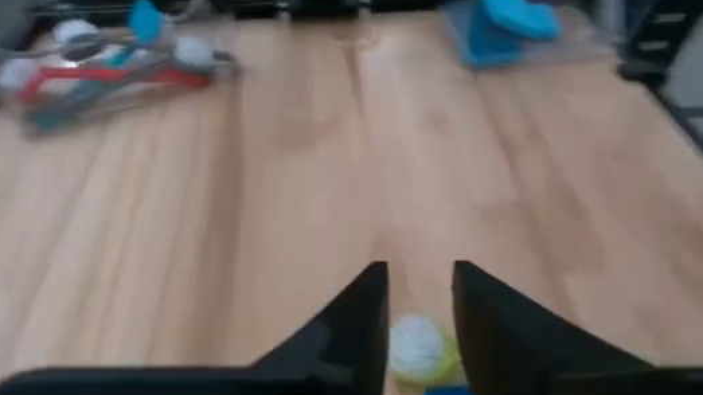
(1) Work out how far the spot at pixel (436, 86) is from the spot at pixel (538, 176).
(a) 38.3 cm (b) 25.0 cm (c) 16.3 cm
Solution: (c) 16.3 cm
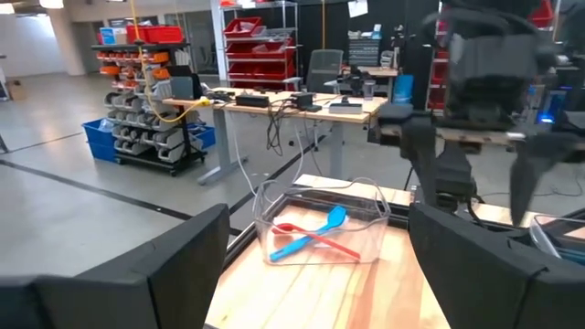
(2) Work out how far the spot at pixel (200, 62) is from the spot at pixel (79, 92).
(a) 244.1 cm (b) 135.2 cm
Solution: (a) 244.1 cm
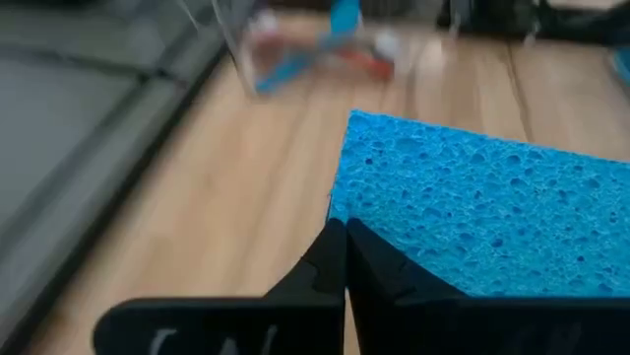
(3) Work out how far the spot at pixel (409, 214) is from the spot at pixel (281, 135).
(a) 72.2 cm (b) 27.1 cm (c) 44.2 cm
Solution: (b) 27.1 cm
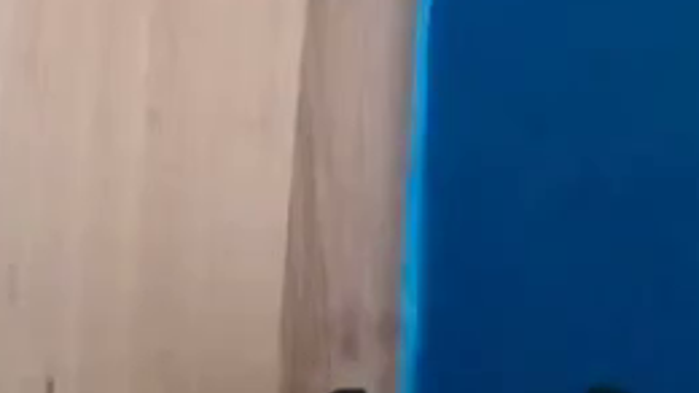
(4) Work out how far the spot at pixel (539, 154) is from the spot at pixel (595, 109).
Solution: 1.1 cm.
